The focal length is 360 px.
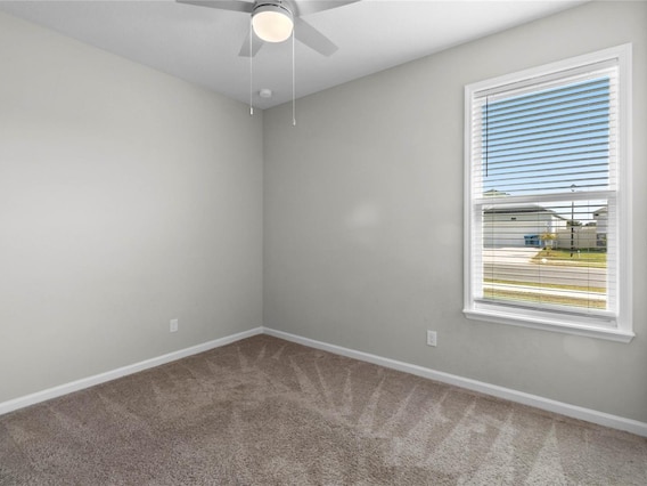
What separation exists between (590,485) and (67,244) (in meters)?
3.59

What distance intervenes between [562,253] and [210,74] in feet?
10.7

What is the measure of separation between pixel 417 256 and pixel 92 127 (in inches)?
111

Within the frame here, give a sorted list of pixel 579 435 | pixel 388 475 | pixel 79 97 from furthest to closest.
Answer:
pixel 79 97
pixel 579 435
pixel 388 475

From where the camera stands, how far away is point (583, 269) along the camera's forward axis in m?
2.42

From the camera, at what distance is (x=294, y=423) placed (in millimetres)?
2352

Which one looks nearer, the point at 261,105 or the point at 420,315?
the point at 420,315

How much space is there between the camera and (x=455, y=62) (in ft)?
9.44

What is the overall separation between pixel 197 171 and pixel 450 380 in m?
3.01

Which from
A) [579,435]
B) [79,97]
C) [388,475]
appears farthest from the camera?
[79,97]

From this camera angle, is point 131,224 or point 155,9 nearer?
point 155,9

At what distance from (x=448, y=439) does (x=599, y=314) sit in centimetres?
128

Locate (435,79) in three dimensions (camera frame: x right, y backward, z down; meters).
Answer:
(0.92, -2.98, -1.34)

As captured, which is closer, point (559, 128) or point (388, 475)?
point (388, 475)

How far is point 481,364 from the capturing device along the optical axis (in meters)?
2.79

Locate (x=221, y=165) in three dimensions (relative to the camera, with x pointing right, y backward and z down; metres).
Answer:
(-1.08, -3.87, -0.82)

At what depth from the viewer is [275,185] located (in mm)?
4199

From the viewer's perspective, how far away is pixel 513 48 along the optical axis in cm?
262

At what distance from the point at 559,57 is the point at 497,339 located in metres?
2.00

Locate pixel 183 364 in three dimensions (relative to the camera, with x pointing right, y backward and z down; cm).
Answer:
(-130, -338, 113)

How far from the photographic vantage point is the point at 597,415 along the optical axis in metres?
2.32

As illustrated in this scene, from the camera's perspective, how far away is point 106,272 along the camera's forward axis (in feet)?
9.84

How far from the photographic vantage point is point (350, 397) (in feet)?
8.90
